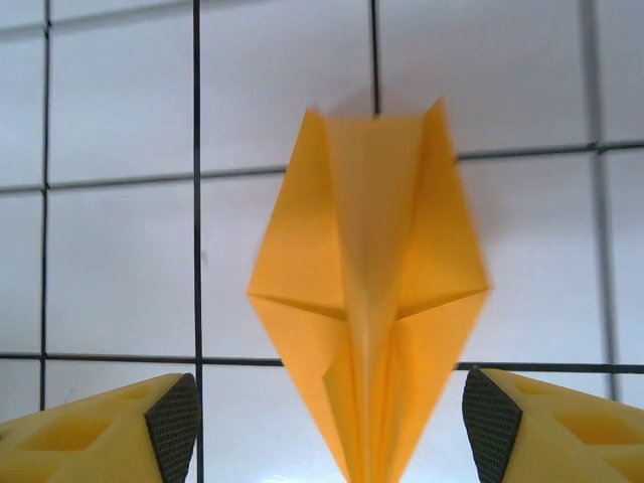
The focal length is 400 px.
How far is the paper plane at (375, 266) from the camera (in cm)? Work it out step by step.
True span ≈ 16.7 cm
Opposite edges: (320, 432), (429, 107)
Span in the image = sqrt((429 - 320)^2 + (432 - 107)^2) = 343 px
Depth = focal length * true span / span in the image = 400 * 16.7 / 343 = 19.5 cm
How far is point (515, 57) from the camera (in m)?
0.19
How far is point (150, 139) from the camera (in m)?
0.23
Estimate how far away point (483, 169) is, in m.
0.19
